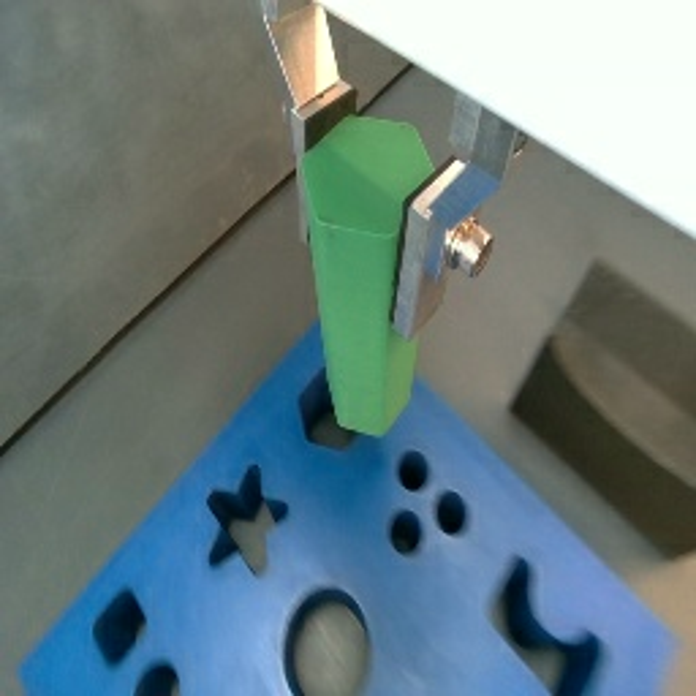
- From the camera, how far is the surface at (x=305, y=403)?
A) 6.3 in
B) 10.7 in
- B
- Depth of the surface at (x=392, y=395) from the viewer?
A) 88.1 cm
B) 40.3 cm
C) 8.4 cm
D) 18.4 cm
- D
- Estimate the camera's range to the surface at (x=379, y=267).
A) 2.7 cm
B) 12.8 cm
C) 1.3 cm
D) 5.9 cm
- B
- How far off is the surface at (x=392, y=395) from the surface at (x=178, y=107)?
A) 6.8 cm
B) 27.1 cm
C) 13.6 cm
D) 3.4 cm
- B
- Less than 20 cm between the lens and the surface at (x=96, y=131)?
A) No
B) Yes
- A
